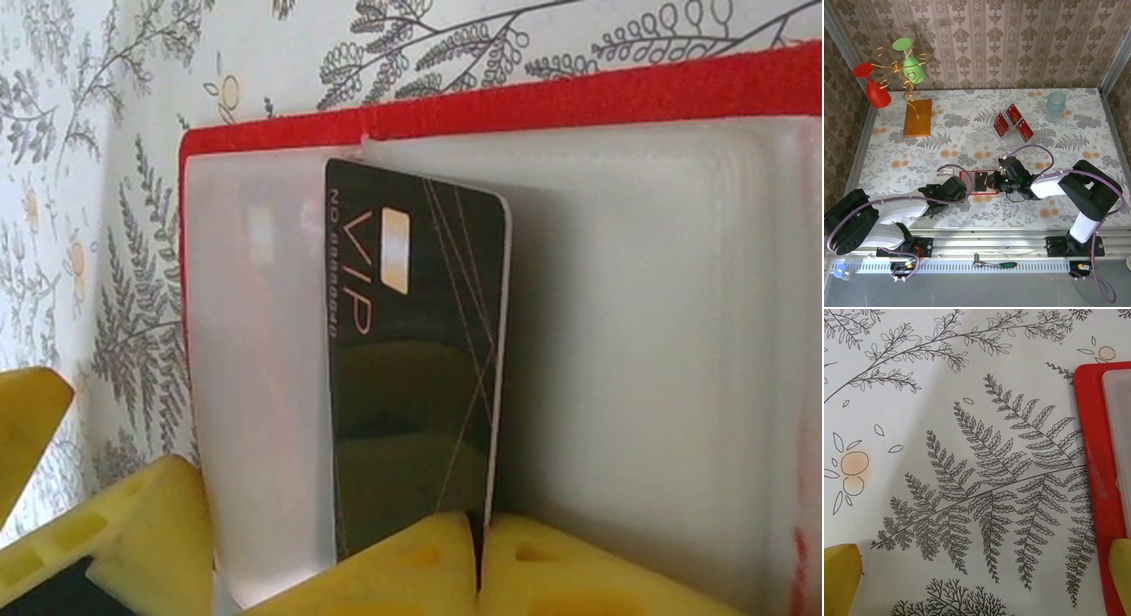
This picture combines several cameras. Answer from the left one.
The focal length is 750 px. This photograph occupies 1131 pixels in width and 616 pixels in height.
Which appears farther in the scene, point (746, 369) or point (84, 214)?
point (84, 214)

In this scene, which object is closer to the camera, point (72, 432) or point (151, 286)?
point (151, 286)

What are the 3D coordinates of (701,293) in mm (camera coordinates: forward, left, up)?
(70, -28, 1)

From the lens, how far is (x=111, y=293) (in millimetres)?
234

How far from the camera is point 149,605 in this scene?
0.499 ft

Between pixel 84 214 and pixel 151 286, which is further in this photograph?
pixel 84 214

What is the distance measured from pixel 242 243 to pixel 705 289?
99 mm

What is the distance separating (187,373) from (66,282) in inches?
4.17

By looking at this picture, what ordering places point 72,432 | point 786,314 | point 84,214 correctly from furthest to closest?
point 72,432 > point 84,214 > point 786,314

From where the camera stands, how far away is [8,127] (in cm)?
31.8

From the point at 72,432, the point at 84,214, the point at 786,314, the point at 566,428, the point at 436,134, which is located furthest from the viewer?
the point at 72,432

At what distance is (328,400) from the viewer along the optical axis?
12.7 cm

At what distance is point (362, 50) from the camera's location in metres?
0.12

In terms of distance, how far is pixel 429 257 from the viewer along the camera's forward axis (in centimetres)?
9.3

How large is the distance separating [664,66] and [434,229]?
3.3 centimetres

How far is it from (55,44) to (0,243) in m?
0.13

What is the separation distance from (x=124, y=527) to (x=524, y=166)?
11.5 centimetres

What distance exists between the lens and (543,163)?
3.31 inches

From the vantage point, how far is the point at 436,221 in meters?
0.09

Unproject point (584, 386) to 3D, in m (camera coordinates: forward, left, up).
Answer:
(0.083, -0.020, -0.009)

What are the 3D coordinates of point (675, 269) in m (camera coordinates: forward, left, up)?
(0.072, -0.026, 0.004)

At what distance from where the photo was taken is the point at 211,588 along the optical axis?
169 millimetres

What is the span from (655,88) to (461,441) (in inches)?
1.85
